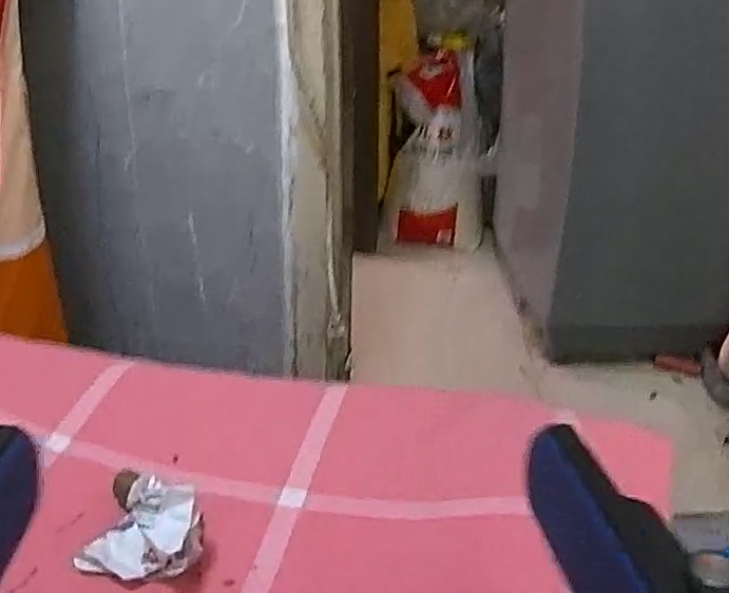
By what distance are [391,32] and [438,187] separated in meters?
0.379

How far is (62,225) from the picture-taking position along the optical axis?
0.666 metres

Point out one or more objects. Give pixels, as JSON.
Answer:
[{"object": "white paper ball", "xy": [142, 531]}]

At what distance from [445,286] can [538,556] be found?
1226 mm

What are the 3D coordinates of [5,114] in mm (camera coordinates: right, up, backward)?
(-283, 145, -444)

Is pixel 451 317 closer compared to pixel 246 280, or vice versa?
pixel 246 280

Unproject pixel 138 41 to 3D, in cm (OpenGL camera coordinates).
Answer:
(-21.6, 24.9, -56.9)

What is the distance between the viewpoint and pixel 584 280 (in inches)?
41.46

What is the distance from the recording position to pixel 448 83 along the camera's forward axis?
56.29 inches

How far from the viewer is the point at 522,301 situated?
1276 mm

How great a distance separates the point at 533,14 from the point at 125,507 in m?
1.119

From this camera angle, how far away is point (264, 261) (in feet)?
2.226

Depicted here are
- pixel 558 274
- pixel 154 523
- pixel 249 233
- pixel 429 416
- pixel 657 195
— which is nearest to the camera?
pixel 154 523

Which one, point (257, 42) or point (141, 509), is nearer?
point (141, 509)

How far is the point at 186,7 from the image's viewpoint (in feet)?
1.811

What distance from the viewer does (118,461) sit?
24.3 centimetres

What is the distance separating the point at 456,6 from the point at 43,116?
1117mm

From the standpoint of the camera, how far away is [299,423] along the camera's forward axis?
27.0 cm
